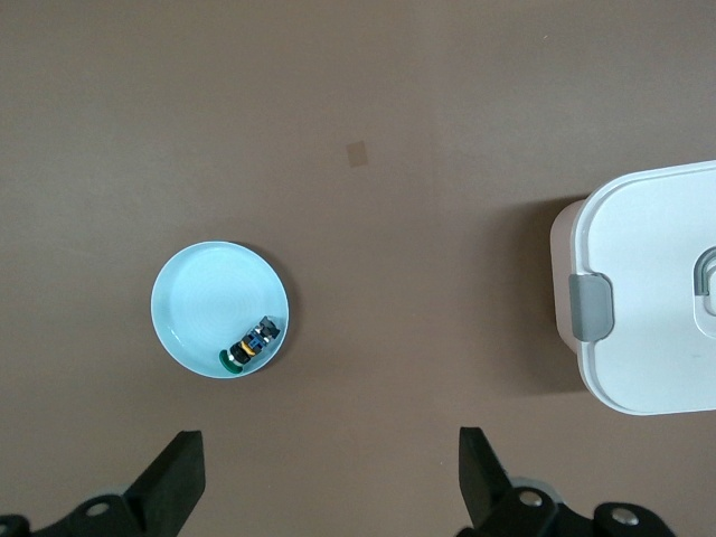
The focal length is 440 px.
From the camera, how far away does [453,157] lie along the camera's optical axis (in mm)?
544

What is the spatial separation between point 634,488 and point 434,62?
0.62 meters

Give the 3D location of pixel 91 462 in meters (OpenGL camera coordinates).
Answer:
(-0.396, -0.278, -0.629)

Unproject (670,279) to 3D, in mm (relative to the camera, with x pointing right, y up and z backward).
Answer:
(288, -5, -400)

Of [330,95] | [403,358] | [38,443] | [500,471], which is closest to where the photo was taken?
[500,471]

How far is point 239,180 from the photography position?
1.846 ft

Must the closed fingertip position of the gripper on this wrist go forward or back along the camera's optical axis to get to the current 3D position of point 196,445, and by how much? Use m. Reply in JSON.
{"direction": "back", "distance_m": 0.021}

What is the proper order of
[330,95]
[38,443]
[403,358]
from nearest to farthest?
[330,95] → [403,358] → [38,443]

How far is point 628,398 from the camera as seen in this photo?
0.42 metres

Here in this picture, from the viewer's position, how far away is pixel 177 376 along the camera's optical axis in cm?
60.4

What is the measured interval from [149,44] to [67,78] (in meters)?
0.12

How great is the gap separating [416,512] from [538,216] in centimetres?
44.1

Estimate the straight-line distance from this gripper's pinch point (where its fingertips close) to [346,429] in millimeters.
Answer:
462

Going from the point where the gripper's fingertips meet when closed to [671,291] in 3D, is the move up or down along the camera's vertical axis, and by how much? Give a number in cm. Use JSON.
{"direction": "up", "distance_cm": 4.5}

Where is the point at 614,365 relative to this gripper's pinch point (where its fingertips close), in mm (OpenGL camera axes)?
(253, -26, -248)

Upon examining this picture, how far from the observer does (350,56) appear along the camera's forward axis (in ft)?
1.75

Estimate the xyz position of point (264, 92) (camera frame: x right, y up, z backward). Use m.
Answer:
(-0.123, 0.229, -0.546)

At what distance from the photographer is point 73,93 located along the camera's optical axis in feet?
1.84

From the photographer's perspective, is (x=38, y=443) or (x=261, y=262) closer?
(x=261, y=262)

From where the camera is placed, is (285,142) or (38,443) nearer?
(285,142)

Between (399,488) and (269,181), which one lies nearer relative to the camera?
(269,181)

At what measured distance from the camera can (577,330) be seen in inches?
16.20

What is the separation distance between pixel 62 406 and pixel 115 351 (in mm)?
121

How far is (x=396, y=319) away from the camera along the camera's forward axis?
575 mm

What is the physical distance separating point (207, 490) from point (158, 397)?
0.505ft

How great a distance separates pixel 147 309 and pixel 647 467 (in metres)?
0.71

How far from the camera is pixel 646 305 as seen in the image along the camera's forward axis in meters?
0.40
